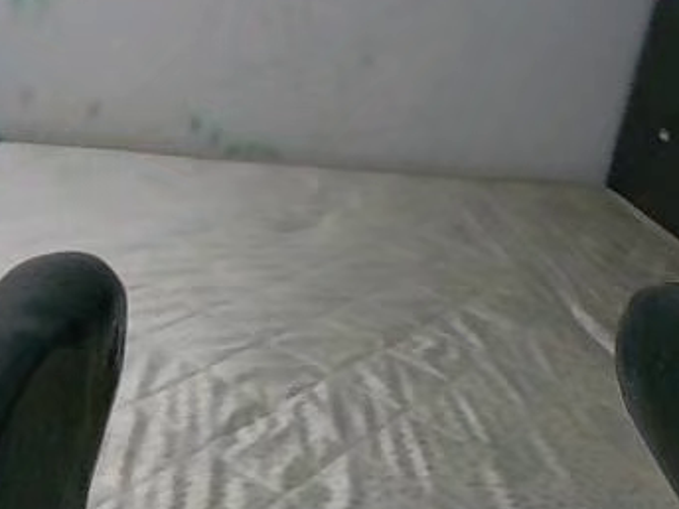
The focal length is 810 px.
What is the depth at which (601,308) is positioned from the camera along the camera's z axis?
3.696ft

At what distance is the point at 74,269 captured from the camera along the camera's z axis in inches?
3.71

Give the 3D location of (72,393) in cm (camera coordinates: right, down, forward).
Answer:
(-2.8, 1.4, 8.3)

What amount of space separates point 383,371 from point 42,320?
828mm

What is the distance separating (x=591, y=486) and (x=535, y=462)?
0.054m

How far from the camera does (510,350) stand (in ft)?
3.220

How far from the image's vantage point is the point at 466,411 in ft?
2.777

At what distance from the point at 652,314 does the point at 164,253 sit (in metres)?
1.026

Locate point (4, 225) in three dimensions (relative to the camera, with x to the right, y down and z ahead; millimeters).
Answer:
(-460, -39, 1096)

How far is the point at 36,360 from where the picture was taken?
2.91 inches

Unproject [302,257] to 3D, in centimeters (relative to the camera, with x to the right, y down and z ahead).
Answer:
(-5.2, 0.4, 114.2)

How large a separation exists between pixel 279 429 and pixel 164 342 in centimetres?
19.0

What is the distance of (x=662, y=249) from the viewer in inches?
53.50

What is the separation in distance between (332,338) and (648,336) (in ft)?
2.791

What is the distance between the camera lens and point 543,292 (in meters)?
1.146

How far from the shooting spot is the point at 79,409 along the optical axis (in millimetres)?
86

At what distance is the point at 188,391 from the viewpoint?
806 mm
